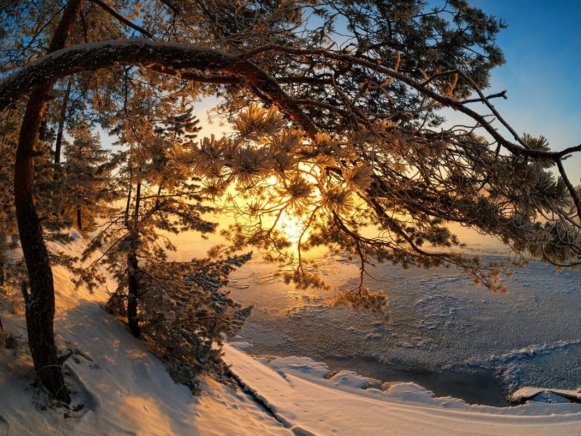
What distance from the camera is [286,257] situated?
5045 mm

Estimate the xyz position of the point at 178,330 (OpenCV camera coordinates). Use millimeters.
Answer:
(-2507, 2543, 7844)

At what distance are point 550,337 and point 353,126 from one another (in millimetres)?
15421

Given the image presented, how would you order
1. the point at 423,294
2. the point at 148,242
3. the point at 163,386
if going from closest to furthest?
the point at 163,386 → the point at 148,242 → the point at 423,294

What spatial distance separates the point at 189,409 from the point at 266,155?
20.7 feet

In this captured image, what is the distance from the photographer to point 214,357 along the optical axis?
26.3 ft

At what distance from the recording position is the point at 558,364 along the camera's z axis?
11502 millimetres

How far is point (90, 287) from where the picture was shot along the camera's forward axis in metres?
7.59

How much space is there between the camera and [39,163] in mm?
7618

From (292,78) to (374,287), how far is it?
52.6 ft

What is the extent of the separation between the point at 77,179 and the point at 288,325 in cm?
1027

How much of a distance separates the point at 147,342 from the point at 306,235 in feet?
15.6

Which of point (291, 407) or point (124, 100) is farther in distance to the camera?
point (291, 407)

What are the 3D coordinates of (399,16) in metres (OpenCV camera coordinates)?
(1.53, -2.83, 4.74)

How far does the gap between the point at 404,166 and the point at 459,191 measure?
625 mm

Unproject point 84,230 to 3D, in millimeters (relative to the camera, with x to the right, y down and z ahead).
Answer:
(-4520, 282, 7747)

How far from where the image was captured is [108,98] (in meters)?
5.36

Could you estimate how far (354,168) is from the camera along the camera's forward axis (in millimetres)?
2068

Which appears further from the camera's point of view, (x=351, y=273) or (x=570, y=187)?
(x=351, y=273)

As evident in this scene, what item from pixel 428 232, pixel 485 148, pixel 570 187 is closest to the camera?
pixel 570 187

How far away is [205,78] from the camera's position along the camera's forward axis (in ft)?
11.5

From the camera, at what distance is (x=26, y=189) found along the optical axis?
408 centimetres

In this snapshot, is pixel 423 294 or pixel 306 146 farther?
pixel 423 294
